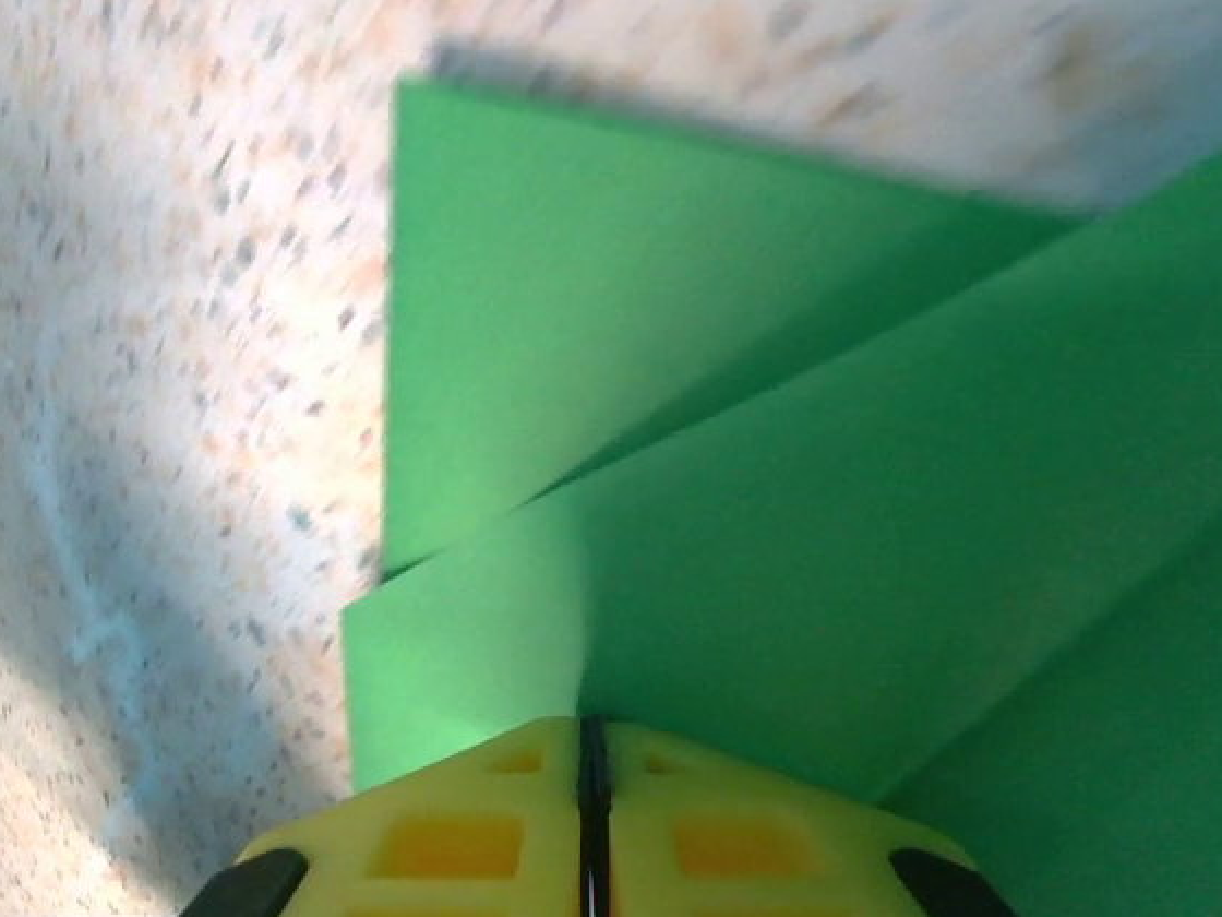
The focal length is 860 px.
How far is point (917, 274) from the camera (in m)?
0.061
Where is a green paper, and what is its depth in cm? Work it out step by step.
Location: (821, 577)
Opposite edges: (780, 387), (955, 734)
Size in pixels = sqrt((955 - 780)**2 + (734 - 387)**2) = 389 px
Real size ~ 3.0 cm
Distance = focal length * real size / size in pixels = 860 * 3.0 / 389 = 6.6 cm
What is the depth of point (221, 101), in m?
0.100
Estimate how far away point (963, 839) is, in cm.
6.8
